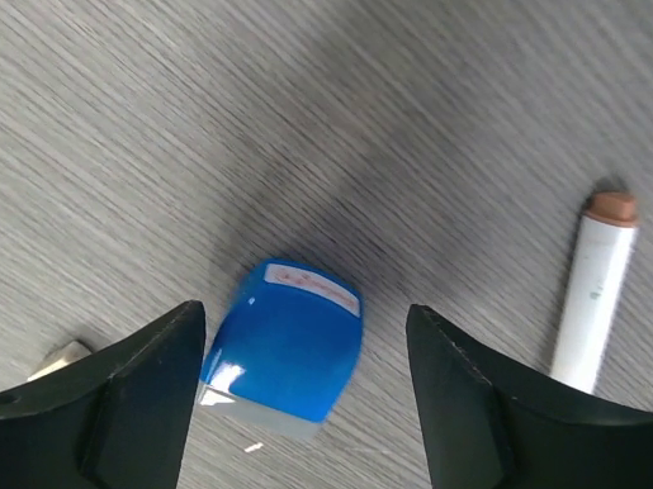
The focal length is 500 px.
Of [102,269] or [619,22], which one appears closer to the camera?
[619,22]

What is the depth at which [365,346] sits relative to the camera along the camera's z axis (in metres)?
0.168

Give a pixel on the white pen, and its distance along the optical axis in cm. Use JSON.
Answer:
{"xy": [594, 298], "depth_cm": 14.0}

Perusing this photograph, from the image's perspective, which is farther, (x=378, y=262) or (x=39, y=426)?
(x=378, y=262)

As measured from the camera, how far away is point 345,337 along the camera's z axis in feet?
0.456

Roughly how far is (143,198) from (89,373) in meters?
0.070

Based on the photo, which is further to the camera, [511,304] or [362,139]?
[511,304]

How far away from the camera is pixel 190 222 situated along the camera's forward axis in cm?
14.9

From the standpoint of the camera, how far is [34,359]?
0.587 feet

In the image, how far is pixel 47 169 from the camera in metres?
0.143

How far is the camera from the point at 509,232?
14.6 cm

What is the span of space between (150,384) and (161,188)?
0.211ft

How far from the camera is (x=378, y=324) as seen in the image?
16.4cm

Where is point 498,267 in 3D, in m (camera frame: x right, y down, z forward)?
(0.052, 0.007, 0.152)

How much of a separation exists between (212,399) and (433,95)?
4.14 inches

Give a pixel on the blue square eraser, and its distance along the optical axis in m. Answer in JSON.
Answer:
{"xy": [283, 345], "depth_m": 0.137}

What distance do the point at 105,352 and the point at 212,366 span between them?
0.147 ft

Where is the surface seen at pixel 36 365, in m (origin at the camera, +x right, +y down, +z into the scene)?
(-0.108, 0.045, 0.180)

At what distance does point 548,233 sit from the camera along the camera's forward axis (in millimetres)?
145
